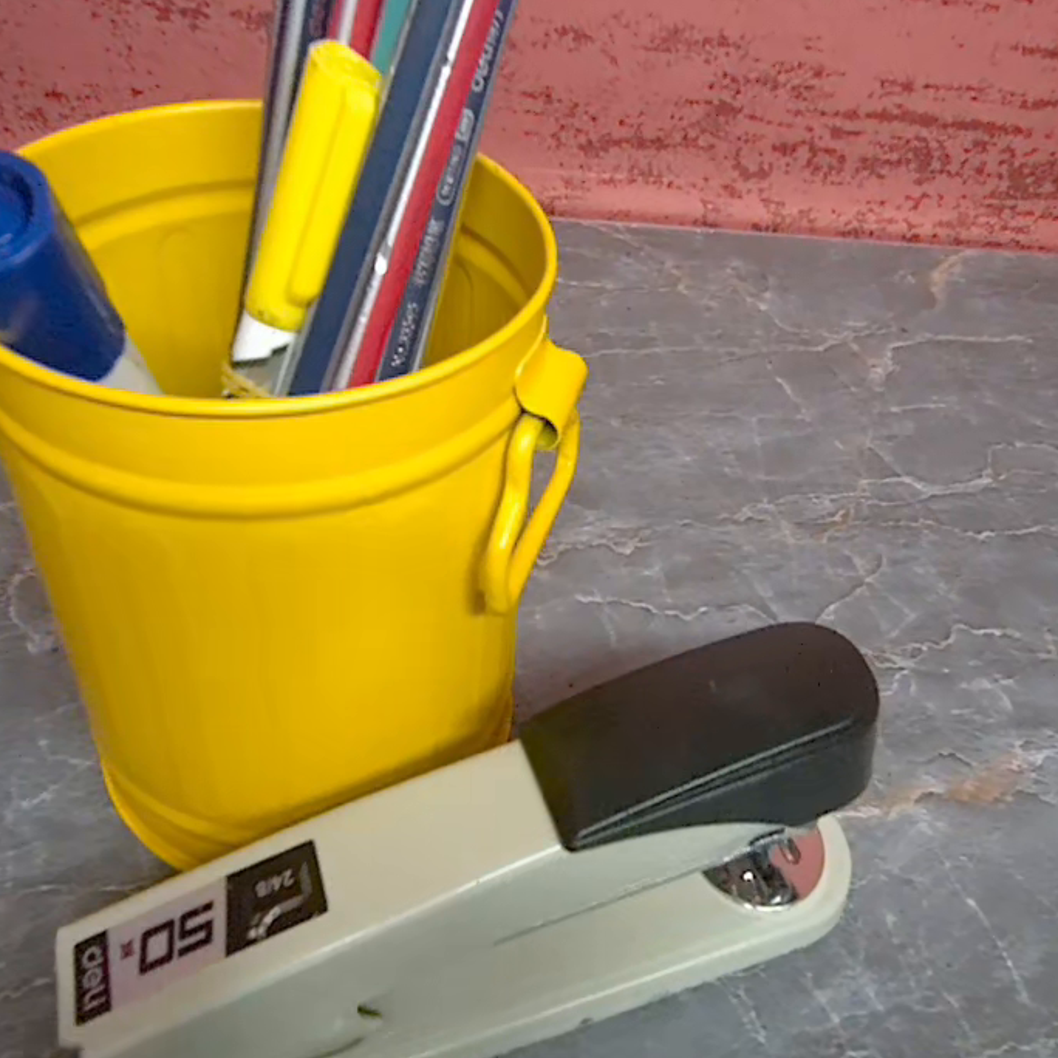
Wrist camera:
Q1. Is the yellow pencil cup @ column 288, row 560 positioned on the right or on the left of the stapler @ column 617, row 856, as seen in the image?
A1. left

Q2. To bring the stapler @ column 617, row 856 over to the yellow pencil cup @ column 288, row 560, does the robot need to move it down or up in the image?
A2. up

